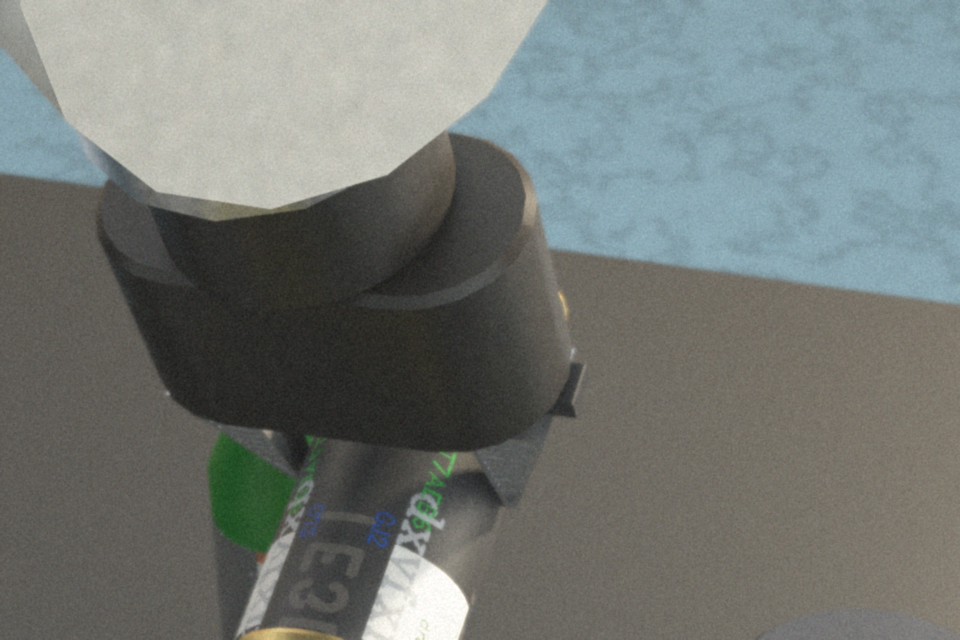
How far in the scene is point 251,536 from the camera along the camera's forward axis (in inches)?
30.17

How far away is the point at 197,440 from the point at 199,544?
6.3cm

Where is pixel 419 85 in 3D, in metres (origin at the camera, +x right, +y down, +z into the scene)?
(-0.011, -0.044, 0.480)

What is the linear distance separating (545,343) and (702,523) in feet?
1.149

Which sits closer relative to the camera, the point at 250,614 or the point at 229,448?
the point at 250,614

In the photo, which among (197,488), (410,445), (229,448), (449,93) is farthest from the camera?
(197,488)

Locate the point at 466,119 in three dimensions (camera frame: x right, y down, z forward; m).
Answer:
(-0.015, -0.218, 2.793)

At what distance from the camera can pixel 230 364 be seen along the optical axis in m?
0.594

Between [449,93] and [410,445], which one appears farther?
[410,445]

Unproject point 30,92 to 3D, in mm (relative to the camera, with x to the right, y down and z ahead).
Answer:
(-500, -253, 2854)

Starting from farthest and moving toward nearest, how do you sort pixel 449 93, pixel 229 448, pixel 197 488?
pixel 197 488, pixel 229 448, pixel 449 93

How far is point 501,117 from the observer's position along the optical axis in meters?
2.796

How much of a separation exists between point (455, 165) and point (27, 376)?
0.465m

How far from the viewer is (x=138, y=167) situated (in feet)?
1.502

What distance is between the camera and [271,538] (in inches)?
30.09

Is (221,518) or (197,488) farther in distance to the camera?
(197,488)

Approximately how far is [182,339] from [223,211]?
7.7 centimetres

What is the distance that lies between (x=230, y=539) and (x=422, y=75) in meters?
0.321

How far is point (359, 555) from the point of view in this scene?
0.621 m

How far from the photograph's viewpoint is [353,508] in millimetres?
629

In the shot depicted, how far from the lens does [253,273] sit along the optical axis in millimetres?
549

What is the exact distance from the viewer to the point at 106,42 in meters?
0.442

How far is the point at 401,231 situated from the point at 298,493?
0.116m
